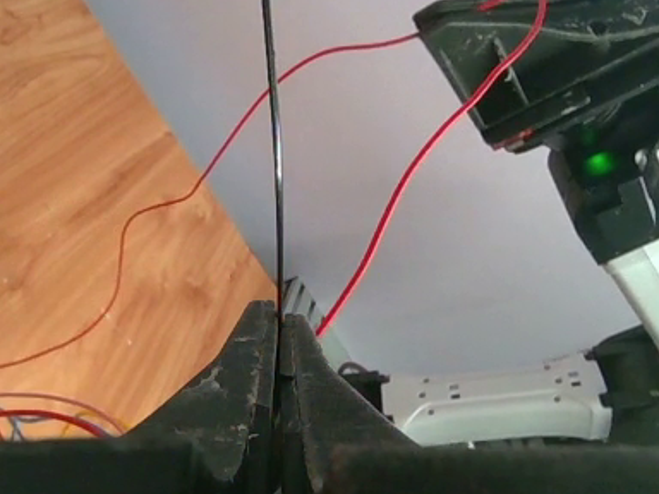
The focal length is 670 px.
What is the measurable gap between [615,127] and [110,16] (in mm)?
629

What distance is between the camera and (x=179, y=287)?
683 millimetres

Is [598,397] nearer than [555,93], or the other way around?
[555,93]

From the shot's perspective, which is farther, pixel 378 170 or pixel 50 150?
pixel 378 170

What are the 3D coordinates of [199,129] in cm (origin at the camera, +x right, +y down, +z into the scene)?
(-16.9, -15.3, 86.0)

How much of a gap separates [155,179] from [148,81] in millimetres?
183

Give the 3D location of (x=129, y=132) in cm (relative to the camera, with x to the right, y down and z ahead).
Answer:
(-21.7, -12.4, 71.3)

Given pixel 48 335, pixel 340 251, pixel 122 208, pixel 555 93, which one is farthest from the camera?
pixel 340 251

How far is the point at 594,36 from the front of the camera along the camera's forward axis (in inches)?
11.33

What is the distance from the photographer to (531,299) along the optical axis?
935 mm

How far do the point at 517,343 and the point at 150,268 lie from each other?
1.845 ft

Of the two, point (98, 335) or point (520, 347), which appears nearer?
point (98, 335)

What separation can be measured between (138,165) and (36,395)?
0.999 ft

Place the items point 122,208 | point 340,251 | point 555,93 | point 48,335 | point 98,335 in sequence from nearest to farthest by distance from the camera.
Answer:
point 555,93 → point 48,335 → point 98,335 → point 122,208 → point 340,251

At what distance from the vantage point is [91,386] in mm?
518

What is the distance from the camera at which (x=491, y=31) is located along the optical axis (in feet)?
0.888

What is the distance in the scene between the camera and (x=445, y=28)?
26.1 cm

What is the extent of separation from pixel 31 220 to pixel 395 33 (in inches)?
18.29

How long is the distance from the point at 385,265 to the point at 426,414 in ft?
1.170

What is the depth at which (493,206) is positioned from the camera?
0.872 meters

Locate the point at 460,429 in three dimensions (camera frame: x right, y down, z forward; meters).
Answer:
(0.114, 0.160, 0.597)

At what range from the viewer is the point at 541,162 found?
84.0 centimetres

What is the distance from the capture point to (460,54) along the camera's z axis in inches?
10.81
